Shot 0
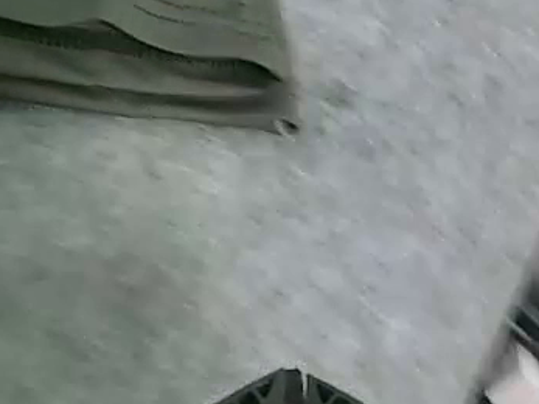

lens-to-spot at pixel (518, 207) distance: 26 cm
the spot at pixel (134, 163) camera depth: 22 cm
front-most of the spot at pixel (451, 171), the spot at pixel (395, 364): The spot at pixel (395, 364)
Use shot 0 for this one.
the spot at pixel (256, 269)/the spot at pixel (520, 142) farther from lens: The spot at pixel (520, 142)
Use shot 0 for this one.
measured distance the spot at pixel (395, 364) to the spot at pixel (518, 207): 8 cm
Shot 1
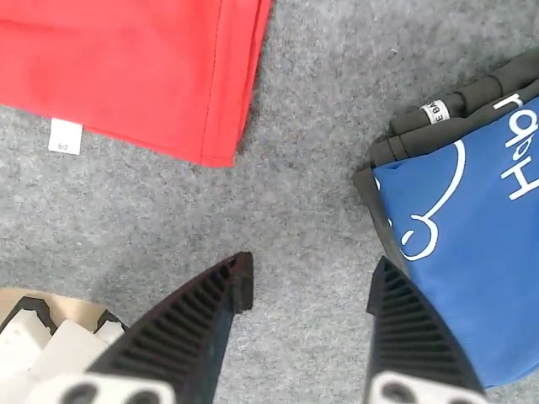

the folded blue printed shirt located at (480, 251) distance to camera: 20 cm
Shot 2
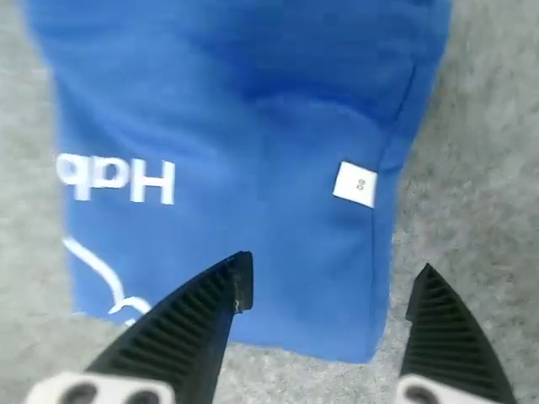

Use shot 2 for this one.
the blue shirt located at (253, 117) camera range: 17 cm
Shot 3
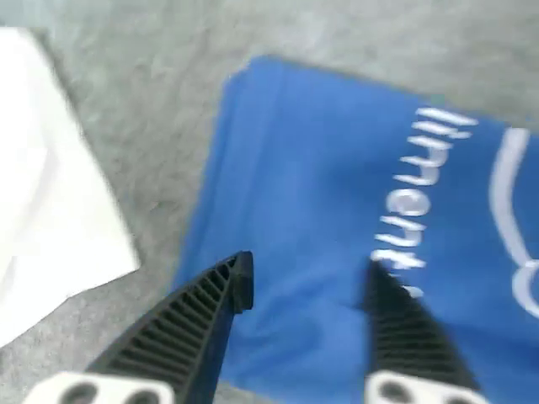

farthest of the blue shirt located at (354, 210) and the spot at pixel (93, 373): The blue shirt located at (354, 210)
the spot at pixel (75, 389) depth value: 7 cm
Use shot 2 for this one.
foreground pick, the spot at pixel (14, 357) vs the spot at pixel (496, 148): The spot at pixel (496, 148)
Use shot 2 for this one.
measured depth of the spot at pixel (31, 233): 21 cm
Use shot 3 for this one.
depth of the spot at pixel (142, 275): 19 cm
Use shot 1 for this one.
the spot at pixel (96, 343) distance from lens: 22 cm
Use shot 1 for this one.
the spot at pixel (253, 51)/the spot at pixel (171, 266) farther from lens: The spot at pixel (171, 266)
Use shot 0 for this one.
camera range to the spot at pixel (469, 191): 25 cm
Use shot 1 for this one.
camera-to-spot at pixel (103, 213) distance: 23 cm
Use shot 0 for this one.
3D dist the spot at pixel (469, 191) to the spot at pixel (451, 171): 1 cm
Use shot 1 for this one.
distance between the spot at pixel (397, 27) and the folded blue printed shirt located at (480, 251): 12 cm
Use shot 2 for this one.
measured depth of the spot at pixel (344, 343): 19 cm
